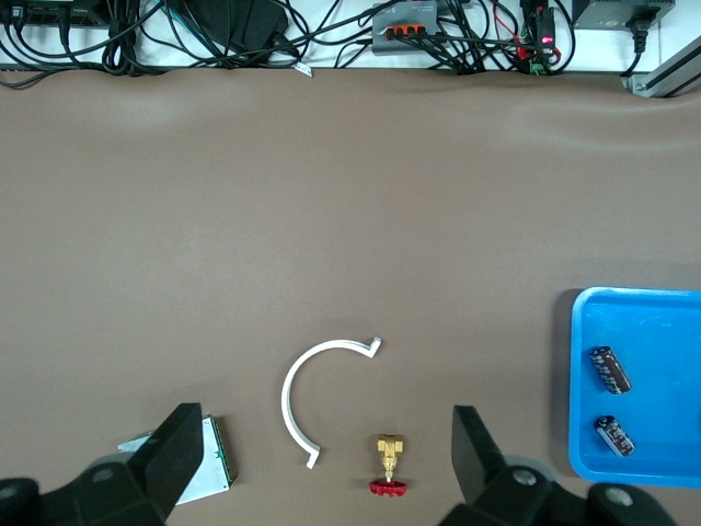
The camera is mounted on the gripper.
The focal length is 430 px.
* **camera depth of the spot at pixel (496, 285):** 614 mm
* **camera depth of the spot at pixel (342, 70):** 641 mm
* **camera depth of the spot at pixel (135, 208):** 626 mm
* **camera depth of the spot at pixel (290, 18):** 645 mm
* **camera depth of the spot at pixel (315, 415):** 602 mm
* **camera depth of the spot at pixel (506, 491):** 99 mm
